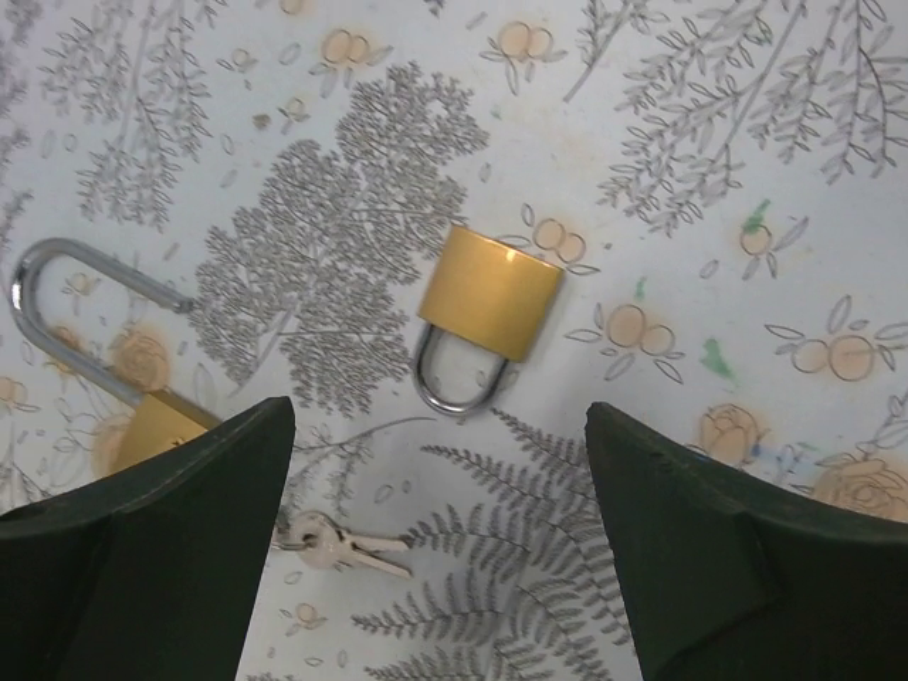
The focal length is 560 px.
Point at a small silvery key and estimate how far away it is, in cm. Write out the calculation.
Position in the image: (327, 545)
Opposite edges: (288, 531), (411, 571)
Size in the image = √((411 − 288)² + (571 − 531)²) = 129 px
Physical size ≈ 4.8 cm
Depth = focal length × physical size / size in the image = 560 × 4.8 / 129 = 20.8 cm
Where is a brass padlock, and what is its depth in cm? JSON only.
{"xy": [490, 291], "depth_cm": 16.6}
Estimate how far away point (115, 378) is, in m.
0.22
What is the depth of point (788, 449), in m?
0.16
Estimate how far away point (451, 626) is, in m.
0.19
